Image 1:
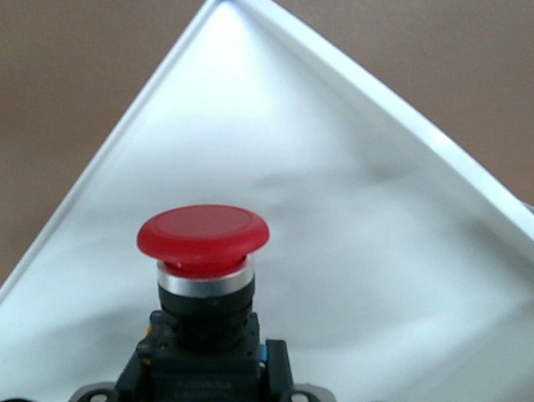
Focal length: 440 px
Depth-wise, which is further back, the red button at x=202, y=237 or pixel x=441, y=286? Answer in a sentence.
I'd go with pixel x=441, y=286.
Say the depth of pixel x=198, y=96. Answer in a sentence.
The camera is 20.0cm from pixel x=198, y=96.
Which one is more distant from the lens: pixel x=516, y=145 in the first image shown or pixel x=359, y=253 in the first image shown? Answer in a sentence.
Pixel x=516, y=145 in the first image shown is farther.
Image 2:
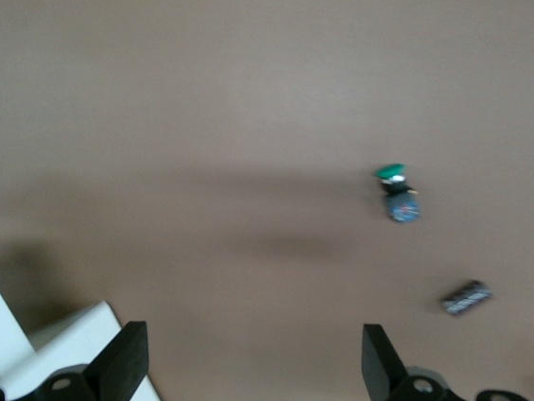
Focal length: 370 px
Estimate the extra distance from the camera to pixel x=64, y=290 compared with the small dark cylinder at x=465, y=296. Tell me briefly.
Roughly 9.5cm.
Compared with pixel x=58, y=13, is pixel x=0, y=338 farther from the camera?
no
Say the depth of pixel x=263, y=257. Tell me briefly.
Somewhere near 56.1cm.
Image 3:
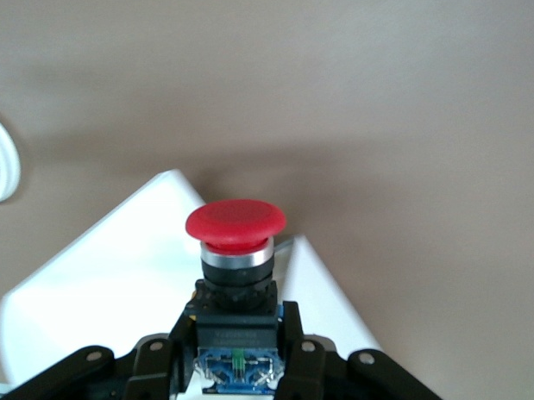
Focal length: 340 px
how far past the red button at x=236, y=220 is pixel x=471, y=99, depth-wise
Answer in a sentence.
My estimate is 24.2cm.
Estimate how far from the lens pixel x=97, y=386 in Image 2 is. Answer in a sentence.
Its depth is about 11.7cm.
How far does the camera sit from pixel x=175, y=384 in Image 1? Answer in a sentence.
I'd say 12.8cm.
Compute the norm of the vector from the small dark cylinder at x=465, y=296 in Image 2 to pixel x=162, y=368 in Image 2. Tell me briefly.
About 49.4cm, straight-line.
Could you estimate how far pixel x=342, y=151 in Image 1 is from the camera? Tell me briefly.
Somewhere near 24.5cm.
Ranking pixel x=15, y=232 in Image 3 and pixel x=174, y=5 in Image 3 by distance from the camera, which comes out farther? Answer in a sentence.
Pixel x=15, y=232 in Image 3 sits farther back.
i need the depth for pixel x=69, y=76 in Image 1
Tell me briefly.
Somewhere near 30.3cm.
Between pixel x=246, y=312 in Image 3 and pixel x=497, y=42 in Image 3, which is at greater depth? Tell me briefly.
pixel x=497, y=42 in Image 3
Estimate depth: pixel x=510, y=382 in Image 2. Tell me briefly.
Roughly 55.2cm.
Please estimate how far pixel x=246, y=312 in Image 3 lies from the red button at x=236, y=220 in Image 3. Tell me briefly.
About 3.6cm apart.
